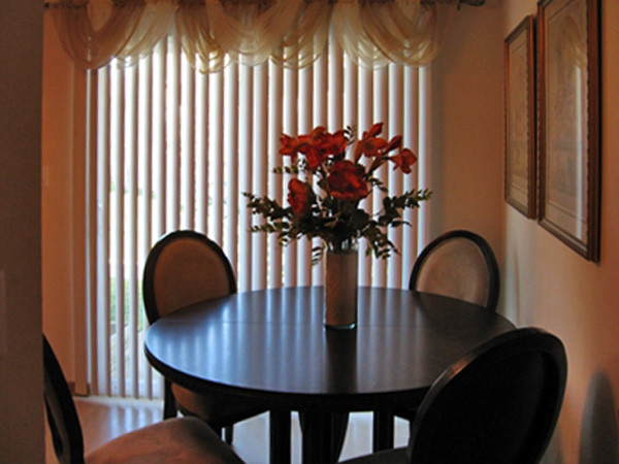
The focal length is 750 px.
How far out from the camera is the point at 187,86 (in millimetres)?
3787

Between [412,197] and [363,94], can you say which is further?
[363,94]

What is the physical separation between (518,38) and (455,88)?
65 cm

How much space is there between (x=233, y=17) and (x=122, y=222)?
1177 millimetres

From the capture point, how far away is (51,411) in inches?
77.1

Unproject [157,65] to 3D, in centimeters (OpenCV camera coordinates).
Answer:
(-77, -84, 379)

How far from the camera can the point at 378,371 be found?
6.55 ft

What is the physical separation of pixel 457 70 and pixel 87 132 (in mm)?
1882

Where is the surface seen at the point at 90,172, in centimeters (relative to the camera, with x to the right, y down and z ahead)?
(-112, -30, 385)

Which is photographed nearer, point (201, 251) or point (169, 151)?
point (201, 251)

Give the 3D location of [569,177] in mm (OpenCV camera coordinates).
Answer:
(741, -154, 2139)

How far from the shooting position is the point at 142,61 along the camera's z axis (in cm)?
379

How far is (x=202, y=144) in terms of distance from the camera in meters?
3.80

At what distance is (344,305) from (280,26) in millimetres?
1710

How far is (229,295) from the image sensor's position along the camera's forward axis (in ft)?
9.91

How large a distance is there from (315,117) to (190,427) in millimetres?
1880

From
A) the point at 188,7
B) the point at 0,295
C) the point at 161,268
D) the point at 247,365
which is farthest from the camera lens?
the point at 188,7

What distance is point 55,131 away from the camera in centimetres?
386

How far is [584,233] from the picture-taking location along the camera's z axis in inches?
76.9

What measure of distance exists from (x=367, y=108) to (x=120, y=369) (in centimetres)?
185

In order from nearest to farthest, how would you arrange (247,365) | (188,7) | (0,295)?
(0,295) < (247,365) < (188,7)

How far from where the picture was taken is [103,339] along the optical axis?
3932 mm
